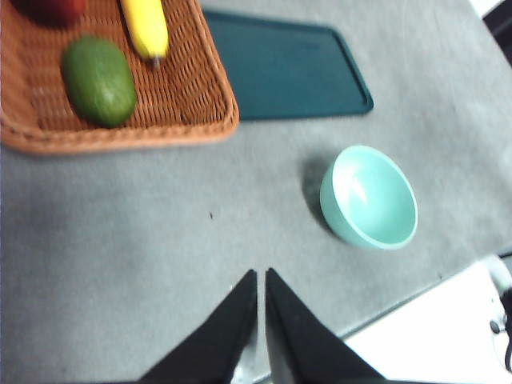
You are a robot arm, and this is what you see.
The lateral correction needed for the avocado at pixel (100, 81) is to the left.
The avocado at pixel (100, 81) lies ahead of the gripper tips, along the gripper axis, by 0.197 metres.
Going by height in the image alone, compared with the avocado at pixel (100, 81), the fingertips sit lower.
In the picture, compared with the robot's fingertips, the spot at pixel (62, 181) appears higher.
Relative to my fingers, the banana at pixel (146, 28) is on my left.
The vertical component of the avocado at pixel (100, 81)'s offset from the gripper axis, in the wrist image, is 0.052 metres up.
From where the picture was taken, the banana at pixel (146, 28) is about 0.351 metres away.
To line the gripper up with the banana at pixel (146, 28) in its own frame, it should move 0.112 metres left and 0.096 metres up.
